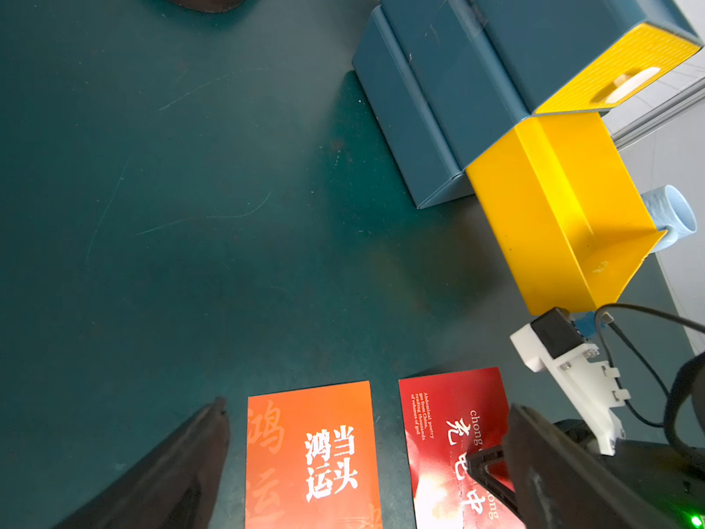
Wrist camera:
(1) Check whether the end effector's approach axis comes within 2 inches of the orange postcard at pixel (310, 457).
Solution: nope
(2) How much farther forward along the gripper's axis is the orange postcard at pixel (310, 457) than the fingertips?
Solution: 7.1 centimetres
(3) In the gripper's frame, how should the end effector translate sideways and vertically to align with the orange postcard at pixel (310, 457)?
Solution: 4.4 centimetres to the left; 13.4 centimetres down
